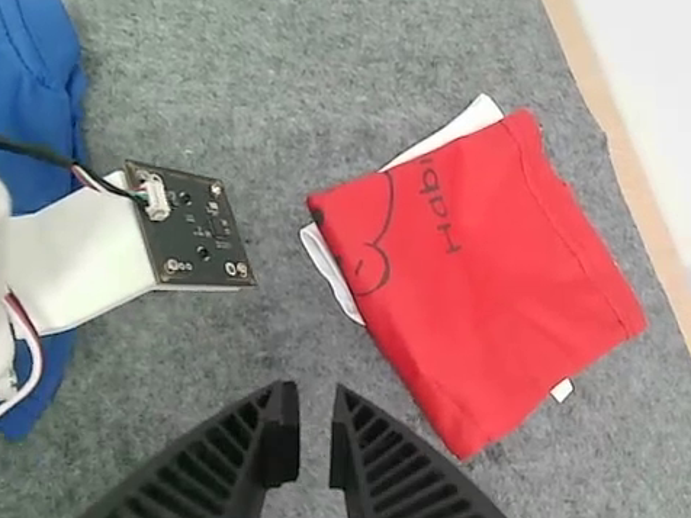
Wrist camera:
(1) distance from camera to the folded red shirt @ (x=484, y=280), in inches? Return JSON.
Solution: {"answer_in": 13.6}
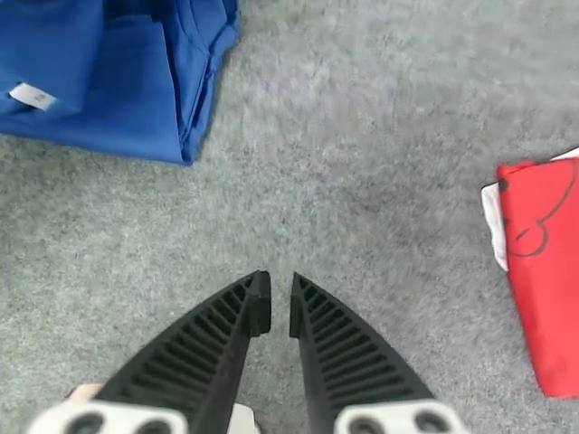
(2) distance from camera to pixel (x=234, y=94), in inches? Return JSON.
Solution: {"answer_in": 10.3}
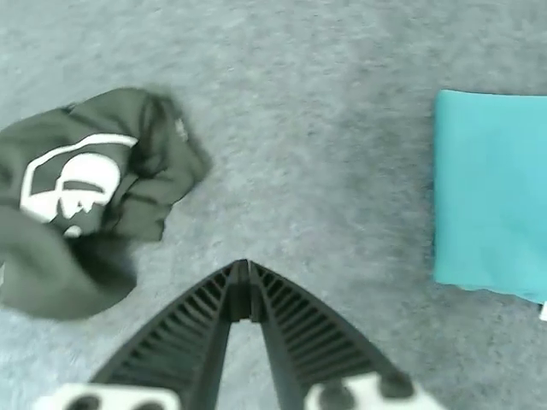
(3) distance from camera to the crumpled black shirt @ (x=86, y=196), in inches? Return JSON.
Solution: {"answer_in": 10.7}
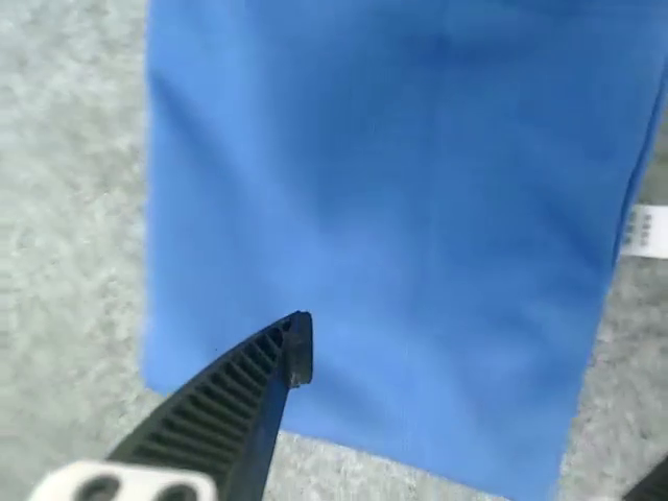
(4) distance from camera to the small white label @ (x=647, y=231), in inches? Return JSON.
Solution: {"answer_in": 5.7}
